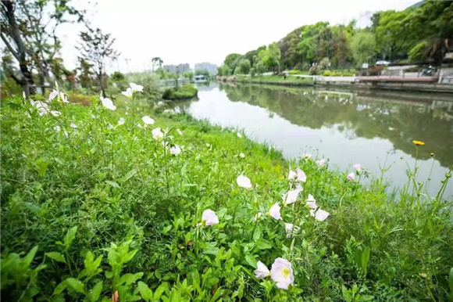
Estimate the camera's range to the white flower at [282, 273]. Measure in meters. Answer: 0.41m or so.
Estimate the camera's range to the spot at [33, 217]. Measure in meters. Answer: 0.38m or so.
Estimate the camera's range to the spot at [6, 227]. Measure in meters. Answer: 0.37m or so.
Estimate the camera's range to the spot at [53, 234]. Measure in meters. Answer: 0.39m or so.
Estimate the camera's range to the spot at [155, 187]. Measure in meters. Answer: 0.47m or so.
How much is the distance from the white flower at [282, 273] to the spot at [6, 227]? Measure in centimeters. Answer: Somewhere around 41cm.
